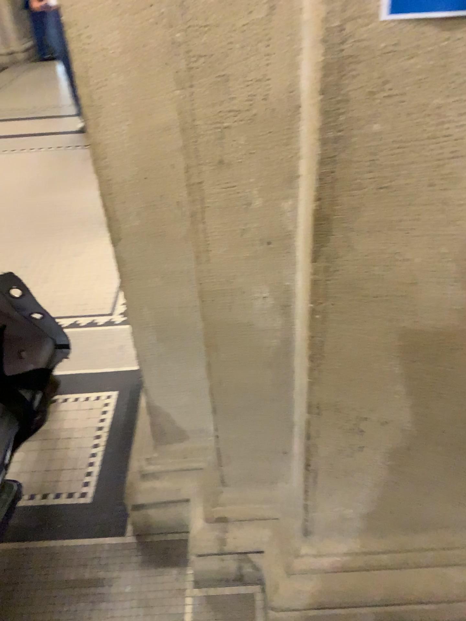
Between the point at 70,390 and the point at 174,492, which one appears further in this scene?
the point at 70,390

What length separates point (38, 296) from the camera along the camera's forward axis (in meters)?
2.53

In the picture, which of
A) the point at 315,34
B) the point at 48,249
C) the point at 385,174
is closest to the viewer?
the point at 315,34

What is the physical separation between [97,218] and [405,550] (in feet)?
8.92

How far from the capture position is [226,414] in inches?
43.9

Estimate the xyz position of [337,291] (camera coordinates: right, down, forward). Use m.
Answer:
(0.15, -0.03, 0.77)

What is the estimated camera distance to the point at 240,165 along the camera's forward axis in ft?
2.65

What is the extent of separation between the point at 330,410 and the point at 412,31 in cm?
60

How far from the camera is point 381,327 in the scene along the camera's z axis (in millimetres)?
817

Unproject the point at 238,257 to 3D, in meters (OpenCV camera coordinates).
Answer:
(0.01, -0.09, 0.90)

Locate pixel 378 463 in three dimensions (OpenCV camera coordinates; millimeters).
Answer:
(284, 303, 1014)

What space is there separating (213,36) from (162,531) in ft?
4.20

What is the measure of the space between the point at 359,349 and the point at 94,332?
167 cm

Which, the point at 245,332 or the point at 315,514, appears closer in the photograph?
the point at 245,332

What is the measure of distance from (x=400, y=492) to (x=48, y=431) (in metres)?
1.25

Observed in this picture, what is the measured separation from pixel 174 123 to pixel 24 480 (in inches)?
50.7

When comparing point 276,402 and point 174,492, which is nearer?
point 276,402

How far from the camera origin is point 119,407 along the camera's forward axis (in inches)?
75.1

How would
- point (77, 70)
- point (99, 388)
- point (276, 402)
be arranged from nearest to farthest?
point (77, 70)
point (276, 402)
point (99, 388)

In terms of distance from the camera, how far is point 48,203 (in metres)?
3.53

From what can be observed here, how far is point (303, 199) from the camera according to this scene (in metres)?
0.71

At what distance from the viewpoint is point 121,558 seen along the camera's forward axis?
144cm

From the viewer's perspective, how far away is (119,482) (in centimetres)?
164
